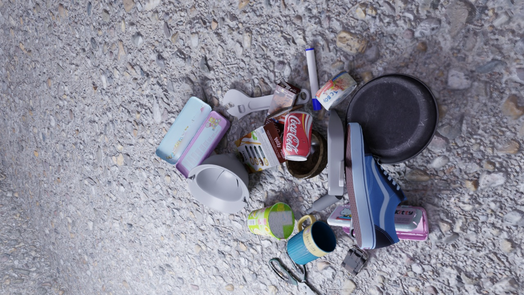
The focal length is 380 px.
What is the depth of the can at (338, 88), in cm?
81.1
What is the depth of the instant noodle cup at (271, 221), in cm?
103.9
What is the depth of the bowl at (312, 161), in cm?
90.4
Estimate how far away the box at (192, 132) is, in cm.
110.1
